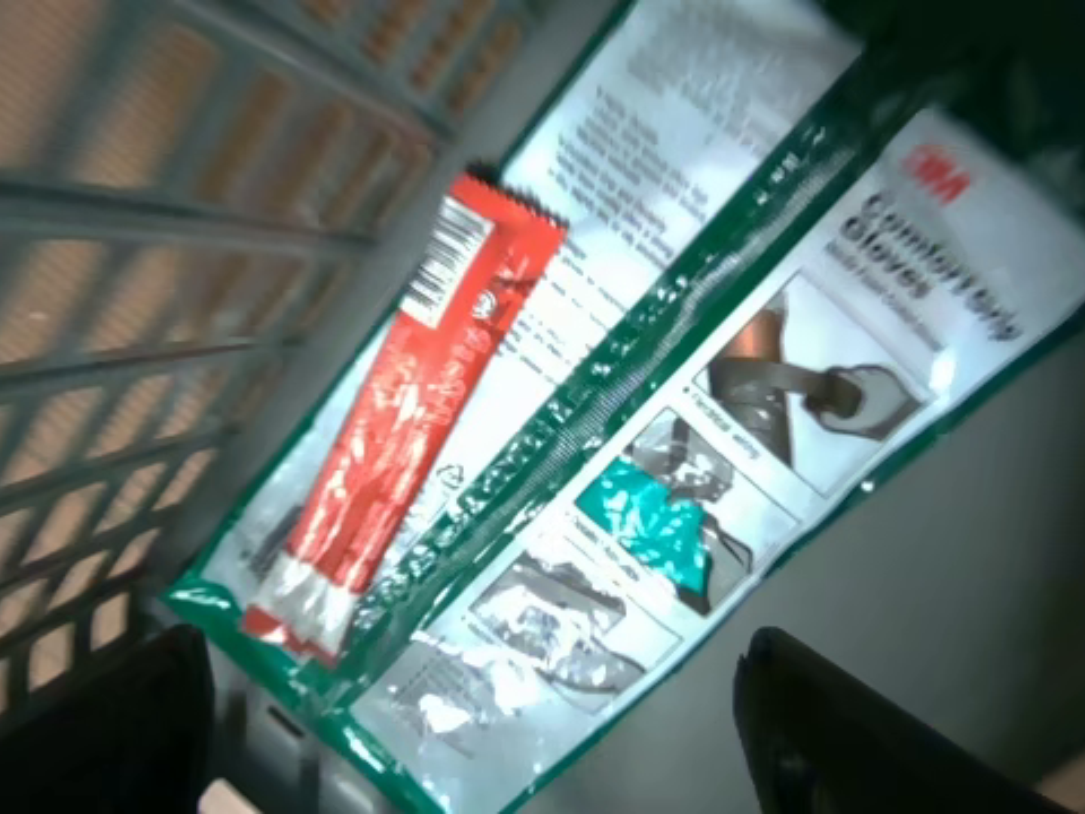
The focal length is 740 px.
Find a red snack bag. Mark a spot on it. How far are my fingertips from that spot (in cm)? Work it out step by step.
Where the fingertips would meet: at (462, 668), depth ≈ 9.5 cm
Red snack bag: at (496, 240), depth ≈ 19.4 cm
Ahead = object depth - fingertip depth = 19.4 - 9.5 = 9.9 cm
Right of the fingertips ≈ 0.8 cm
Down from the fingertips ≈ -7.8 cm
Total distance = √(ahead² + right² + down²) = √(9.9² + 0.8² + (-7.8)²) = 12.6 cm
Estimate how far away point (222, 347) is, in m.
0.176
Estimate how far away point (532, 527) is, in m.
0.213
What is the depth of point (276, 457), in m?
0.231
